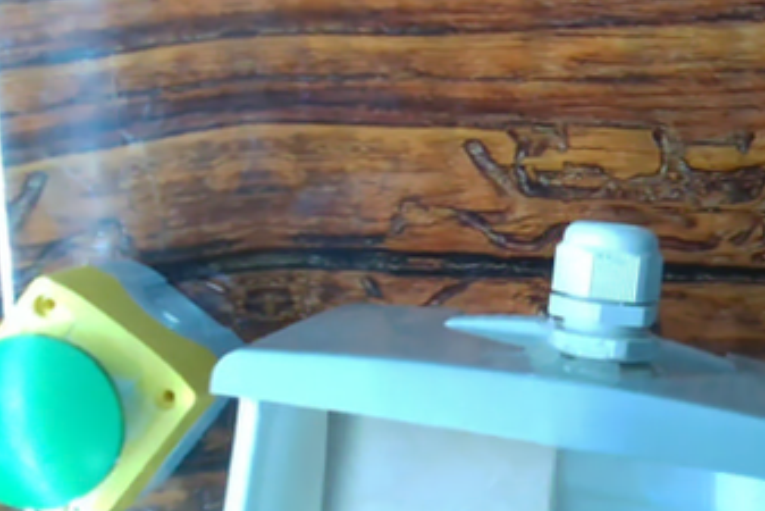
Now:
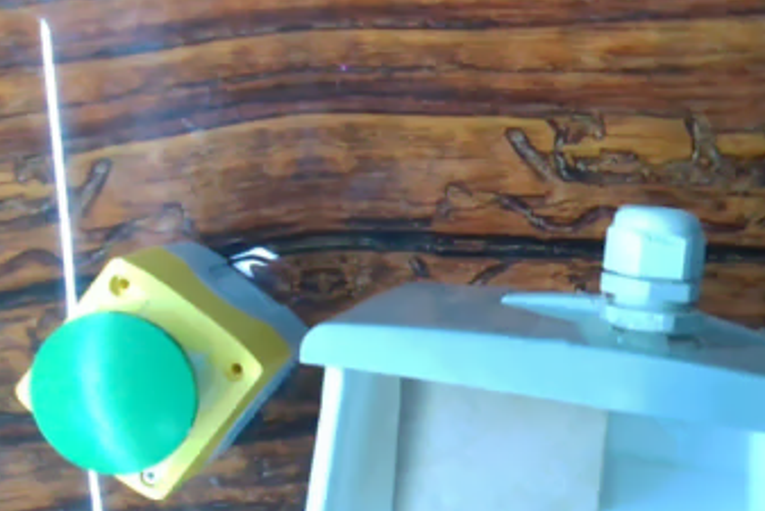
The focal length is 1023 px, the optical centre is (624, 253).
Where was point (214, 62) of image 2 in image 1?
[154, 69]
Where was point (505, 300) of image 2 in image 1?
[448, 324]
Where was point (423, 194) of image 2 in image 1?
[376, 209]
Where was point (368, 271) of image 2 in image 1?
[318, 291]
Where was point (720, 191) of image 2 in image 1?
[690, 207]
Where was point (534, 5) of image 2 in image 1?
[494, 11]
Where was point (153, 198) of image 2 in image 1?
[90, 213]
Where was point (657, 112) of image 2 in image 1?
[623, 123]
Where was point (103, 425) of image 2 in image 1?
[20, 457]
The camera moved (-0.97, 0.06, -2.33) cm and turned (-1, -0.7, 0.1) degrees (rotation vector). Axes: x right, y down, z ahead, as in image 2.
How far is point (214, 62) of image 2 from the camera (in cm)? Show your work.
Same point in image 1: (154, 69)
Lens distortion: small
With the camera's turn undone = (154, 69) rotated by (1, 0.7, -0.1) degrees = (167, 52)
Parallax in x = 167 - 214 = -47 px
Pixels from centre = 167 - 624 = -457 px
Depth = (focal length * move right - pixels from centre * move ahead) / parallax = (1023 * (-0.97) - (-457) * (-2.33)) / (-47) = (-992.31 - 1064.81) / (-47) = -2057.12 / (-47) = 43.8 cm
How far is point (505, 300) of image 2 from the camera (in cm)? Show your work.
Same point in image 1: (448, 324)
Lens distortion: small
With the camera's turn undone = (448, 324) rotated by (1, 0.7, -0.1) degrees = (461, 306)
Parallax in x = 461 - 505 = -44 px
Pixels from centre = 461 - 624 = -163 px
Depth = (focal length * move right - pixels from centre * move ahead) / parallax = (1023 * (-0.97) - (-163) * (-2.33)) / (-44) = (-992.31 - 379.79) / (-44) = -1372.1 / (-44) = 31.2 cm
